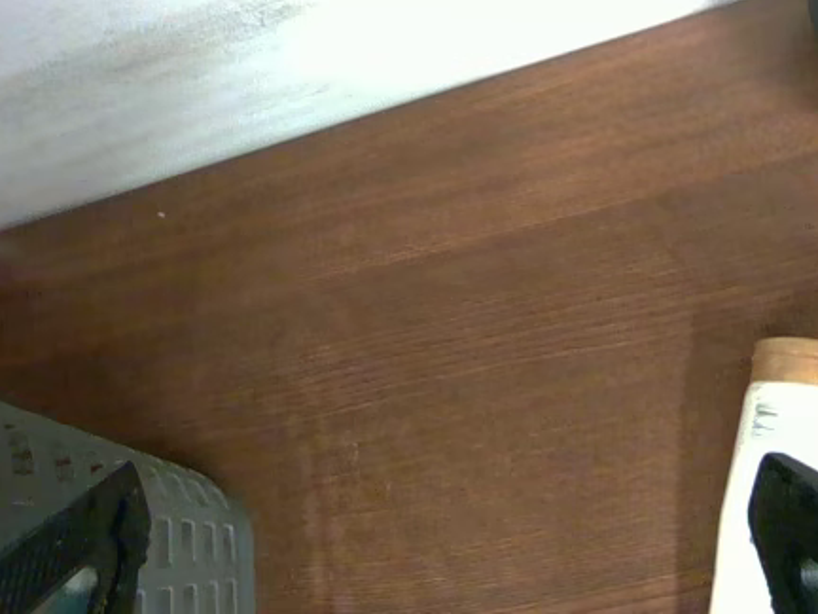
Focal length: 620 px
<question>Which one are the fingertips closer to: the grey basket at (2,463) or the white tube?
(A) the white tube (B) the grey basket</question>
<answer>(B)</answer>
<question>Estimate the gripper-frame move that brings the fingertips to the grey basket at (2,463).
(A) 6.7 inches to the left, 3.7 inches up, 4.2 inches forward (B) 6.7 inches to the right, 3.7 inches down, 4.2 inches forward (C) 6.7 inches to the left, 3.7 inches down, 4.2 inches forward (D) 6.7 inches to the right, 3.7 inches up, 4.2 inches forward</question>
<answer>(C)</answer>
